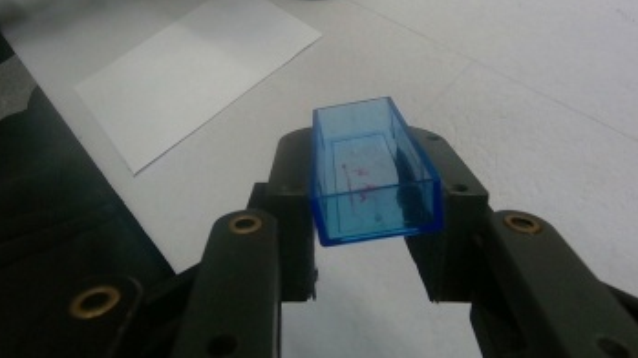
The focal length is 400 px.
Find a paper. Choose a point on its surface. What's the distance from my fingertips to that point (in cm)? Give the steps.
Where the fingertips would meet: pixel (354, 161), depth ≈ 11.2 cm
Paper: pixel (174, 81), depth ≈ 26.8 cm
Ahead = object depth - fingertip depth = 26.8 - 11.2 = 15.6 cm
Right of the fingertips ≈ -10.9 cm
Down from the fingertips ≈ -4.5 cm
Straight-line distance = sqrt(ahead^2 + right^2 + down^2) = sqrt(15.6^2 + (-10.9)^2 + (-4.5)^2) = 19.6 cm
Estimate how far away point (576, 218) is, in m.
0.18
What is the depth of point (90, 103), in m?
0.27
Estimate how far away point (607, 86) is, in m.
0.21
